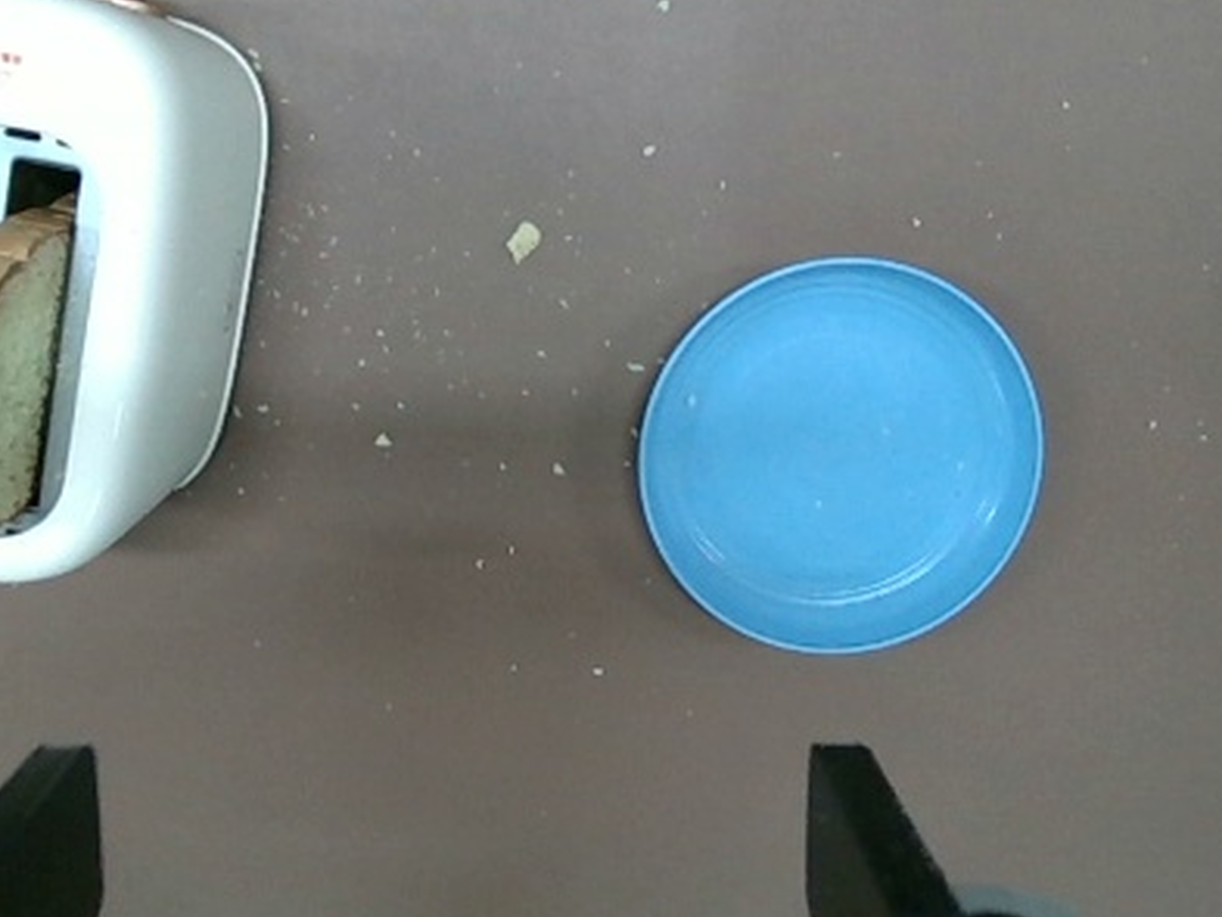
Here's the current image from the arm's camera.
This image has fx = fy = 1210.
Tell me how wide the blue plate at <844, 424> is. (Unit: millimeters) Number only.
197
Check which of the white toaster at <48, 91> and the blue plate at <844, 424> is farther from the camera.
blue plate
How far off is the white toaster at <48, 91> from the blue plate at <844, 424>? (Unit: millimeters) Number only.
396
